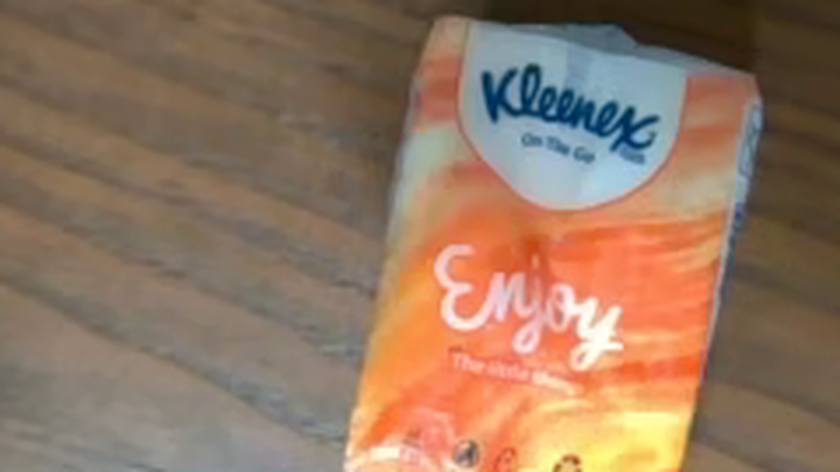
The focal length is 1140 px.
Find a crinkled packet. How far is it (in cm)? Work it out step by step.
Position in the image: (582, 134)
Edges: (386, 242), (715, 308)
Size in the image = sqrt((715 - 386)**2 + (308 - 242)**2) = 336 px
Actual size ~ 5.1 cm
Depth = focal length * actual size / size in the image = 1140 * 5.1 / 336 = 17.3 cm
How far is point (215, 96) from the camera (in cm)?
20.7
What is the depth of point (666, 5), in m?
0.198
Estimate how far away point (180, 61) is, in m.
0.207
